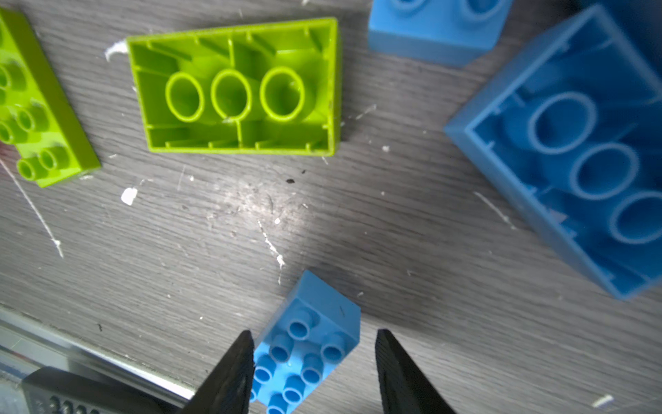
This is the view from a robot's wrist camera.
**Question:** Does dragging the light blue lego near 444,32 rightward take it away from the middle of the image? Answer in JSON.
**Answer:** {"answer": "yes"}

**Question:** If the green lego near 224,91 rolls and bumps the light blue lego near 444,32, does the light blue lego near 444,32 get pushed left or right as the camera sees it? Answer in JSON.
**Answer:** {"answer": "right"}

